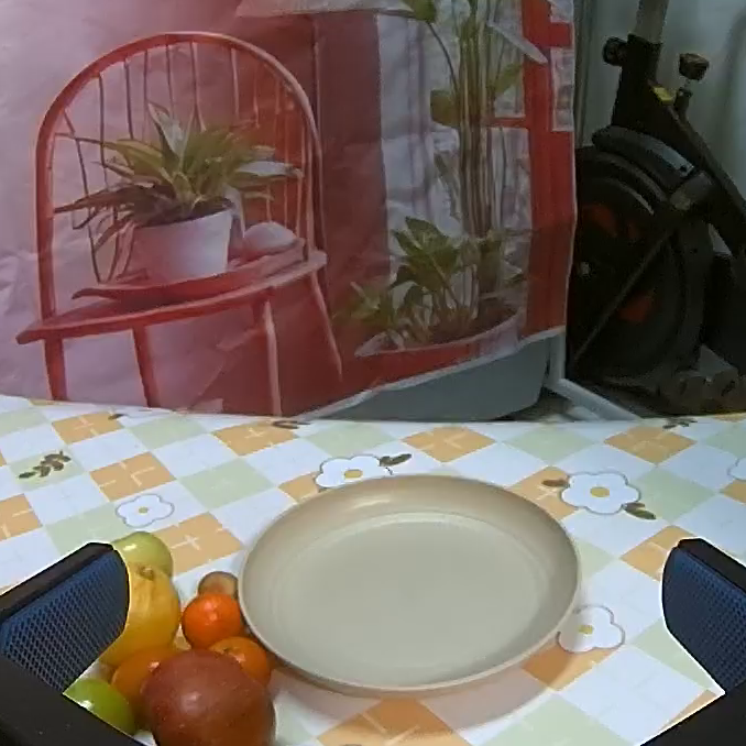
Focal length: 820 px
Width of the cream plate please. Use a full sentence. From the image, the width of the cream plate is estimated at 202mm.
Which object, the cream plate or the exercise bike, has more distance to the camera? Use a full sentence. Comparing the cream plate with the exercise bike, the object at greater depth is the exercise bike.
